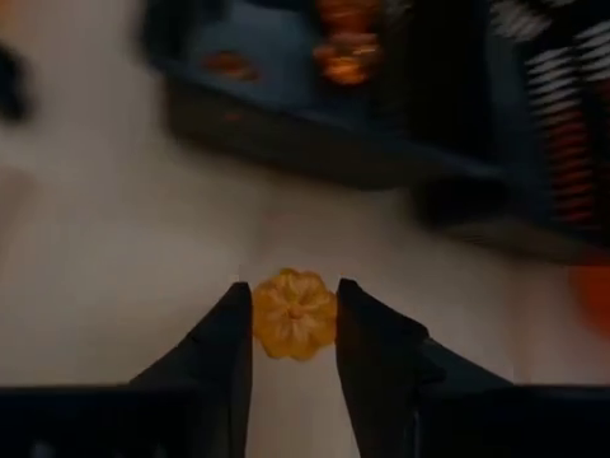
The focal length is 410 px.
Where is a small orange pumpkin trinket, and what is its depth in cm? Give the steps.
Position in the image: (295, 316)
Edge pixels: (294, 270), (294, 359)
Size in the image = 359 - 270 = 89 px
Actual size ≈ 2.3 cm
Distance from the camera = focal length * actual size / size in the image = 410 * 2.3 / 89 = 10.6 cm
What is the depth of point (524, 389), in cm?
4.0
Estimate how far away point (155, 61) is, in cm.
9.7
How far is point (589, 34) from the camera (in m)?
0.211
